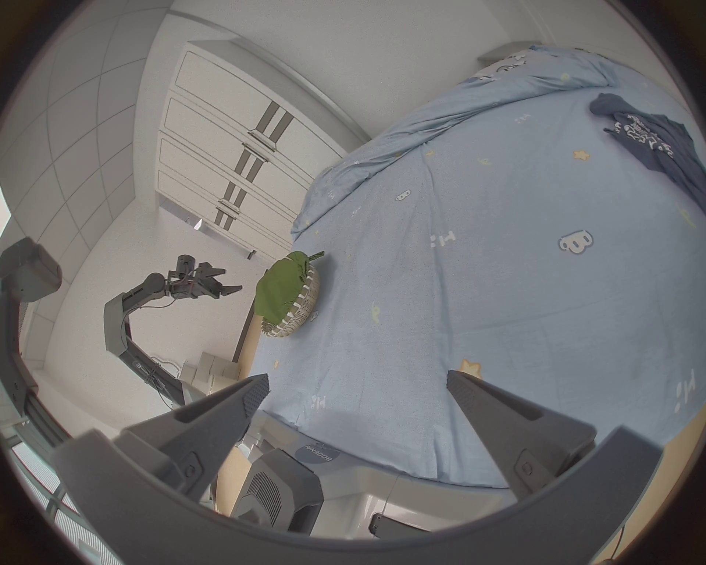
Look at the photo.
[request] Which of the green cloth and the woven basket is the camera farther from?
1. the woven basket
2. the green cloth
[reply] 2.
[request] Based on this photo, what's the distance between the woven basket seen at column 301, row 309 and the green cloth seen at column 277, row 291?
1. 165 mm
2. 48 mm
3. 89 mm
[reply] 1.
